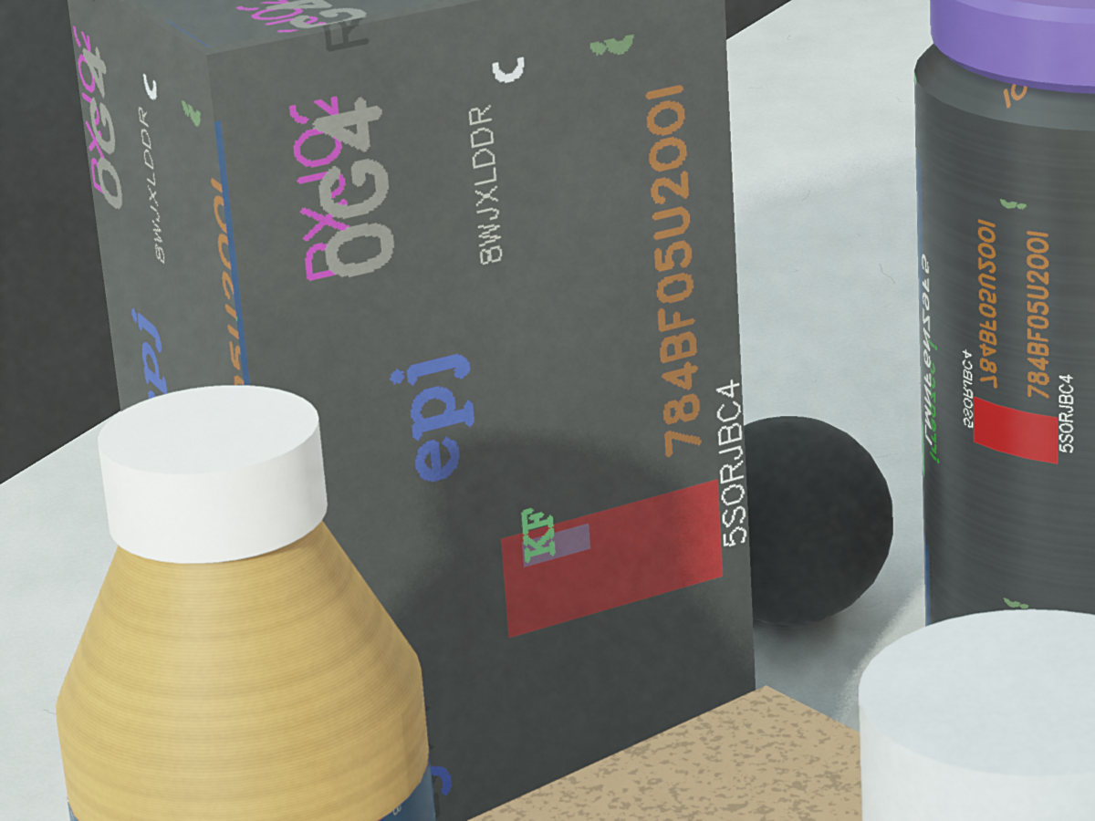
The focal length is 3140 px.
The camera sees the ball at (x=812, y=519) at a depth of 62.1 centimeters.
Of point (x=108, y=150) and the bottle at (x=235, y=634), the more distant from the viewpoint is point (x=108, y=150).
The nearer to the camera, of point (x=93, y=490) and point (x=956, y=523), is point (x=956, y=523).
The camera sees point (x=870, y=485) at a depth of 62.9 centimeters.
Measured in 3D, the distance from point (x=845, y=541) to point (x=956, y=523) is 4.2 centimeters.
